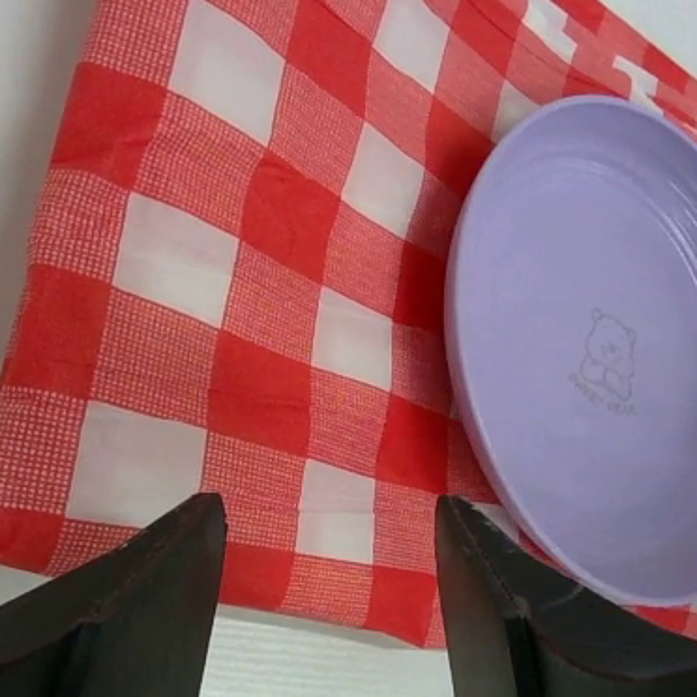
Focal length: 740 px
> To tow the purple plate at 619,349 closer to the centre of the photo, which side of it should the rope be tied to, right or left? Format: JSON
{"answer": "left"}
> To push the purple plate at 619,349 out of the shot without it ever being centred, should the camera turn right or left? Format: JSON
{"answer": "left"}
